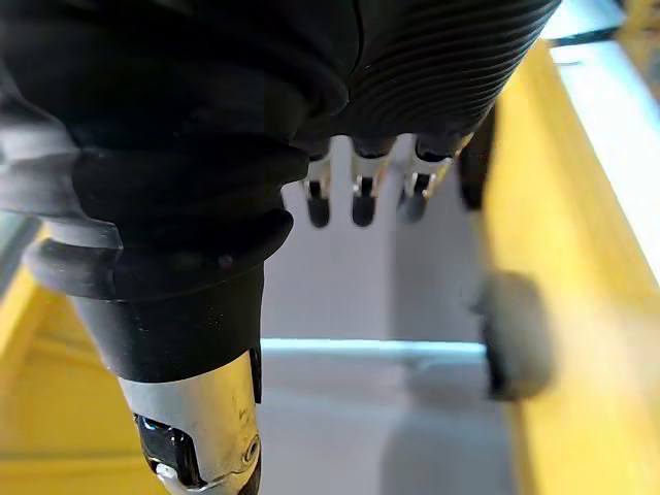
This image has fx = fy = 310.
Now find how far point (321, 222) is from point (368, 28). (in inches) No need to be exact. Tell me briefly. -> Measured point to point, point (368, 28) and point (321, 222) are 5 inches apart.
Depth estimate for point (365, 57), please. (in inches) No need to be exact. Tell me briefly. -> The depth of point (365, 57) is 3 inches.
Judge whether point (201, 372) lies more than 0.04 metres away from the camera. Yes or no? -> yes
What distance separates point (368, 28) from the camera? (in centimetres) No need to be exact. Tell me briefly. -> From the viewpoint of this photo, point (368, 28) is 6 centimetres away.
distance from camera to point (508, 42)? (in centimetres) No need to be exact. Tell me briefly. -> From the viewpoint of this photo, point (508, 42) is 7 centimetres away.
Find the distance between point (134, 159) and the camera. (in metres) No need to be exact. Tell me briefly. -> From the lens, point (134, 159) is about 0.05 metres away.
